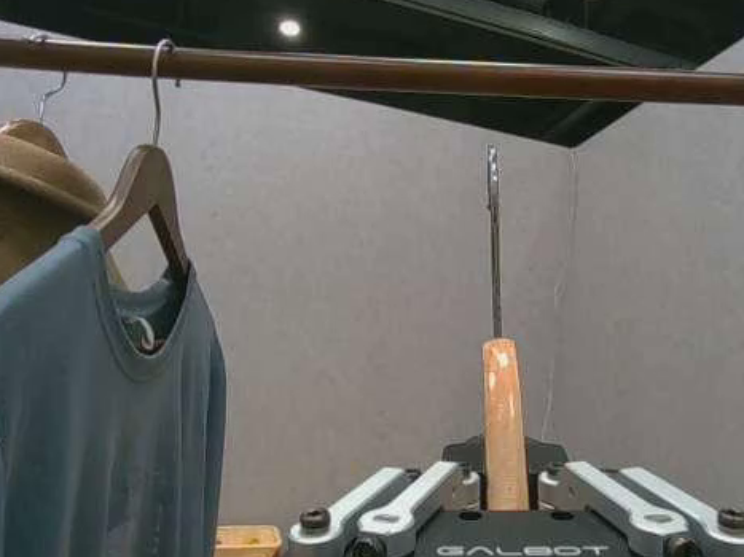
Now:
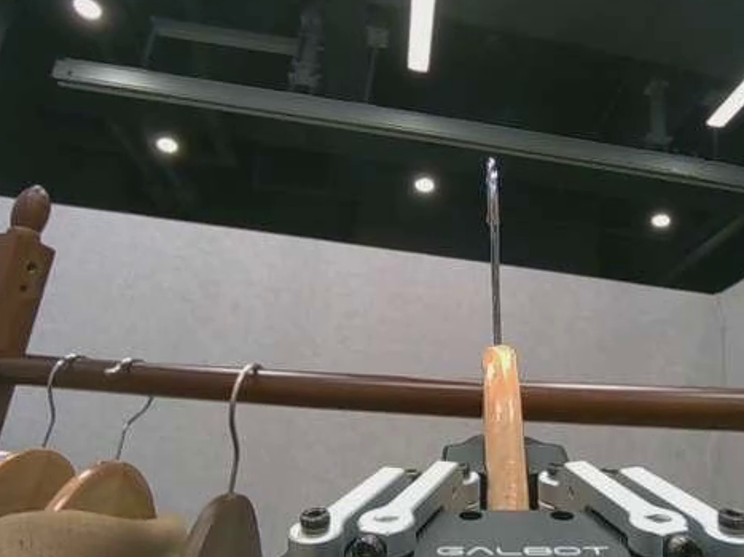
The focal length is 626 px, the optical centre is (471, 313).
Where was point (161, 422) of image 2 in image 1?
hidden
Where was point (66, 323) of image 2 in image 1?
out of view
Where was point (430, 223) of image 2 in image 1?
hidden
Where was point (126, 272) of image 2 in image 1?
out of view
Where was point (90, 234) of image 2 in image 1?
out of view
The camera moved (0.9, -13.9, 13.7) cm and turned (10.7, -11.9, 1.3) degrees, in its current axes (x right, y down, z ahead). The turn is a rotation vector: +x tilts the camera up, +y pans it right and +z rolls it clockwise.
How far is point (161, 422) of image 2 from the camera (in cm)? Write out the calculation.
In image 1: hidden, so can't triangulate
Depth by eye ≈ 128.9 cm
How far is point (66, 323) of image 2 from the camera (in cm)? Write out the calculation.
In image 1: out of view, so can't triangulate
Depth by eye ≈ 126.7 cm
